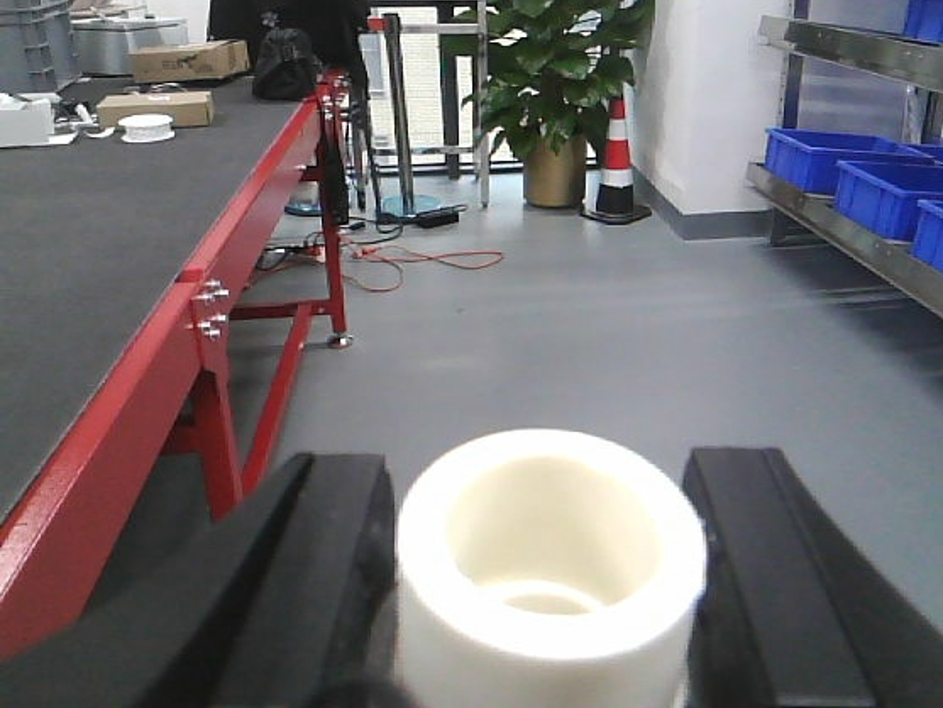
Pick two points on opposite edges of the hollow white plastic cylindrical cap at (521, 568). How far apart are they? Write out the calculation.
True span ≈ 3.4 cm
Opposite edges: (398, 568), (706, 568)
Apparent span = 706 − 398 = 308 px
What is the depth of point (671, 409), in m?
2.136
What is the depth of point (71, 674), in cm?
7.1
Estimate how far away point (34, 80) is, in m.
2.064
